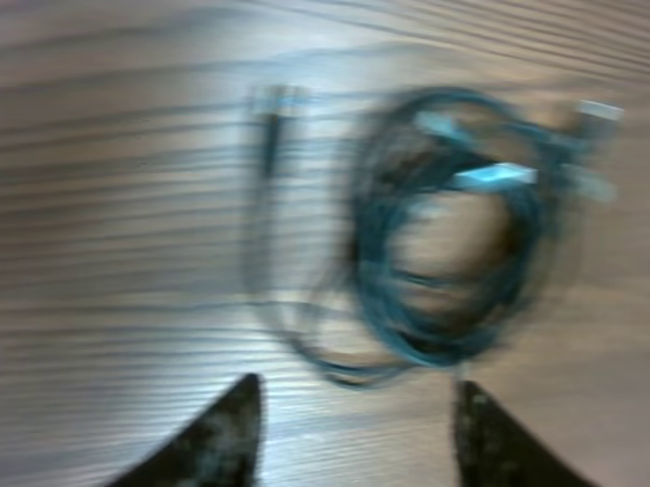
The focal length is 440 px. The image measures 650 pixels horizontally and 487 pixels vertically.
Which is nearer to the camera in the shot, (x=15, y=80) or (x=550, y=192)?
(x=15, y=80)

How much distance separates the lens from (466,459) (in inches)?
3.22

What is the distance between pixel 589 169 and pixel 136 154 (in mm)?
235

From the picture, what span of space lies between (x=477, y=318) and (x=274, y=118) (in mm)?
155

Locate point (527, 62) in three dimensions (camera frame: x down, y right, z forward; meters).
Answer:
(-0.092, 0.102, 0.213)

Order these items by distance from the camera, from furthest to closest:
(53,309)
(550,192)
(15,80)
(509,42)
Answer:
(550,192) > (509,42) > (53,309) > (15,80)

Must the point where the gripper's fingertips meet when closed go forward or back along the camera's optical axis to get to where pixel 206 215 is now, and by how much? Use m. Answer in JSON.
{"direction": "forward", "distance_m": 0.099}

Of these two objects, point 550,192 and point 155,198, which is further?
point 550,192

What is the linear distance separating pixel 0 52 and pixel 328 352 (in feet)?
0.586

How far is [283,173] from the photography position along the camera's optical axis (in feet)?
0.646

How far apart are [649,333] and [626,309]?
0.036 m

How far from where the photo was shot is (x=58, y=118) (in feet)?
0.562

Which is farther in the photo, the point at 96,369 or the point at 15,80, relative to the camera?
the point at 96,369

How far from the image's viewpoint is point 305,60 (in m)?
0.187

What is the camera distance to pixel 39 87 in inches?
6.59

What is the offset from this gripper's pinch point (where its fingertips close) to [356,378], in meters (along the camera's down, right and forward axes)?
(0.038, 0.009, 0.140)

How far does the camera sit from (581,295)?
0.861ft

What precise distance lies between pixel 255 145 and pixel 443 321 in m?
0.137

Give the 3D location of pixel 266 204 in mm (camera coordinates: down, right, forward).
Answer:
(-17, -26, 198)

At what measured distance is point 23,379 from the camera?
0.192m

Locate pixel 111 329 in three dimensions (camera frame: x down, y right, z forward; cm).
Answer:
(3.7, -9.0, 19.5)

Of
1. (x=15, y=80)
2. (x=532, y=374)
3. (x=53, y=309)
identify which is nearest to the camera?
(x=15, y=80)

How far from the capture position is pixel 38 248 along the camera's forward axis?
0.181 metres

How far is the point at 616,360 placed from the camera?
11.30 inches

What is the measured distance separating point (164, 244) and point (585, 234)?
0.761ft

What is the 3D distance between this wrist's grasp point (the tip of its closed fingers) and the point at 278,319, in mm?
123

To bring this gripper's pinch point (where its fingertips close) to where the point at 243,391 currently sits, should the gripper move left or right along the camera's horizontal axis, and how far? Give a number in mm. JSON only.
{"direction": "left", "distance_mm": 23}
